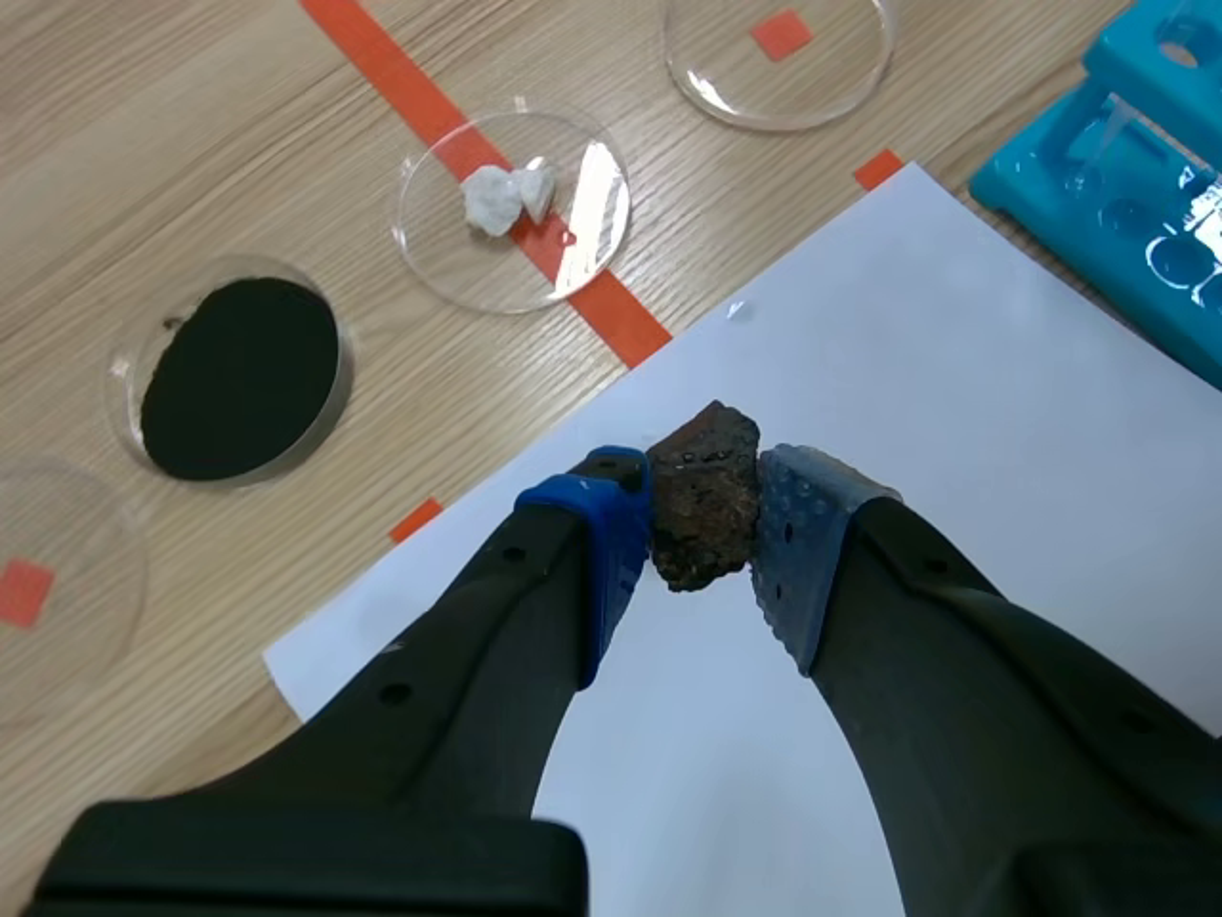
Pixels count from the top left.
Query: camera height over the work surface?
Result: 24.8 centimetres
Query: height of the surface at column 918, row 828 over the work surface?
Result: 13.9 centimetres
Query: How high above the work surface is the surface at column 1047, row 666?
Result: 16.4 centimetres
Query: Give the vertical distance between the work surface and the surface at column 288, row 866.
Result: 19.2 centimetres
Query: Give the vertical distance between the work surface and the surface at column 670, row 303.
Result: 0.0 centimetres
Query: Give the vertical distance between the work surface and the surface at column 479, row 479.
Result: 0.0 centimetres
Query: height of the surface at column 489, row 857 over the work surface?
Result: 19.1 centimetres
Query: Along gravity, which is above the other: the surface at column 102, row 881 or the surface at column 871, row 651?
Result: the surface at column 102, row 881
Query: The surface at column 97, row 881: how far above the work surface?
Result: 19.4 centimetres
